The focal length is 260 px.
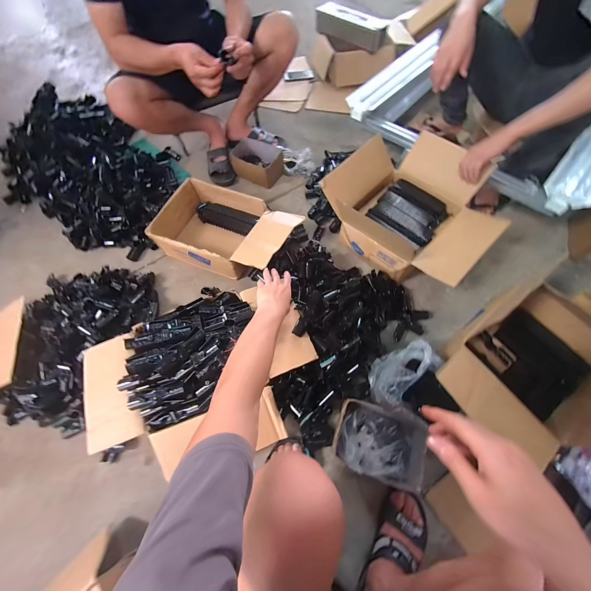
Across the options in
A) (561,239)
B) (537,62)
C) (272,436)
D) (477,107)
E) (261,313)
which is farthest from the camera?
(477,107)

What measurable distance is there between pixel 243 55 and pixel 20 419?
1.23 m

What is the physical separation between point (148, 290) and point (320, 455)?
751mm

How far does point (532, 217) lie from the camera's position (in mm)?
975

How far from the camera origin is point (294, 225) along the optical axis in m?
0.83

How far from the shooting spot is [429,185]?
2.992 ft

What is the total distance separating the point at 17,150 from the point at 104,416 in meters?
1.29

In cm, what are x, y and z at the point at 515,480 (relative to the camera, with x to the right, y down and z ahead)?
(20.8, 17.6, 24.4)

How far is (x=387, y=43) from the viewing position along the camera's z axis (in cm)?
129.0

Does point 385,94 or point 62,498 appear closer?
point 62,498

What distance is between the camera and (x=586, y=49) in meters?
0.68

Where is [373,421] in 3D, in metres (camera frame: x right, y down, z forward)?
(0.214, 0.345, 0.709)

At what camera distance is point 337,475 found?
0.68 m

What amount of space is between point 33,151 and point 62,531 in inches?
55.85

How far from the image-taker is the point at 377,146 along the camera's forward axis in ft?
2.93

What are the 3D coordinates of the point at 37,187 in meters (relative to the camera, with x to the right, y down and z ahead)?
(-1.104, -0.461, 1.104)

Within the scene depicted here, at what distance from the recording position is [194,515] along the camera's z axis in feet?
0.68

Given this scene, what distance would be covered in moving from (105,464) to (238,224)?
849 mm

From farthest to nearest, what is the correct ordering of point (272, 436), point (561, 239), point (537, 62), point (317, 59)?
point (317, 59) > point (561, 239) > point (537, 62) > point (272, 436)

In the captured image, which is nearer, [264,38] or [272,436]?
[272,436]

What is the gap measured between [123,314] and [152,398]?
1.141 feet

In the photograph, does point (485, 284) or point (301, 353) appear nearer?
point (301, 353)

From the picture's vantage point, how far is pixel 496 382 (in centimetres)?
61.6
